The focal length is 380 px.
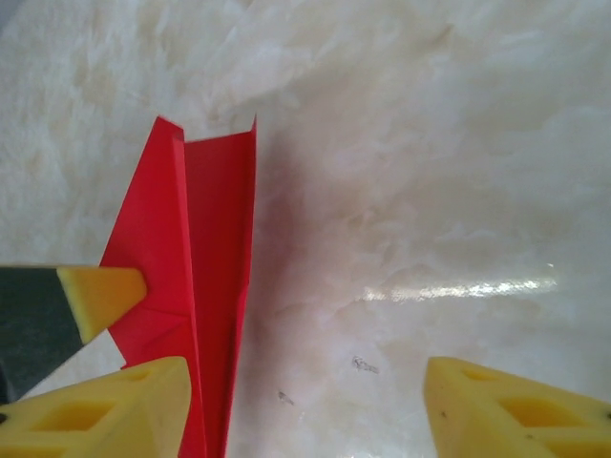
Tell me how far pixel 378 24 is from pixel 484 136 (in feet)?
0.272

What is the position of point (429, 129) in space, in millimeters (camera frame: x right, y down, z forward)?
(55, -47, 168)

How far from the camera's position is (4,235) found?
1.627ft

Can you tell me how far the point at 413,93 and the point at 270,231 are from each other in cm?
10.5

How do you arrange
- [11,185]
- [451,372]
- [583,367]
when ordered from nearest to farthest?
1. [451,372]
2. [583,367]
3. [11,185]

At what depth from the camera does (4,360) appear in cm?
14.3

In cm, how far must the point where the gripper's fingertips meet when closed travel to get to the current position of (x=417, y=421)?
9.2

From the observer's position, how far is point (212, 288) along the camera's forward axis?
0.568ft

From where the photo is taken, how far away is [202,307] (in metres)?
0.169

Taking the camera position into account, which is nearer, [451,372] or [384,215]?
[451,372]

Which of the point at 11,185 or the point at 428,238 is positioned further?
the point at 11,185

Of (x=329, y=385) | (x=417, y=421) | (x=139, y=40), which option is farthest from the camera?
(x=139, y=40)

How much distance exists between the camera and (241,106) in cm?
24.3

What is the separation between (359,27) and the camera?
19.5 centimetres

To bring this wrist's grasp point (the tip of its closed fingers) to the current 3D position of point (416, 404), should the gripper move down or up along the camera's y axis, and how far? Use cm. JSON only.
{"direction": "down", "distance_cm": 3.8}

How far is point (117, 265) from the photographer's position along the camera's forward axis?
0.190m

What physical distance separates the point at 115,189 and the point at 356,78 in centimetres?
24.2

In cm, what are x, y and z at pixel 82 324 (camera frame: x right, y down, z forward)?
(-9.4, 3.9, 15.6)

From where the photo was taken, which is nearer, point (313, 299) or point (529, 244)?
point (529, 244)

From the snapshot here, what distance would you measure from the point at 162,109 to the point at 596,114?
0.278 metres

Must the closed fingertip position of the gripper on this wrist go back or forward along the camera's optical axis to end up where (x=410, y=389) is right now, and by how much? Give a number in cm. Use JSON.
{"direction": "forward", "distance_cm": 6.9}

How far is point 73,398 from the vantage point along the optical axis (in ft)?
0.231

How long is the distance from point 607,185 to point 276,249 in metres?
0.150

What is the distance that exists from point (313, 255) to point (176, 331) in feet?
0.260

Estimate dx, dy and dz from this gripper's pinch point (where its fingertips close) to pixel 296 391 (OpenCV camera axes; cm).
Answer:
(-0.6, 4.8, 10.3)

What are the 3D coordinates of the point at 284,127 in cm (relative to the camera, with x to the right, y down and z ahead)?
(-1.2, -6.2, 21.9)

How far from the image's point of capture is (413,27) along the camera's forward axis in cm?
17.7
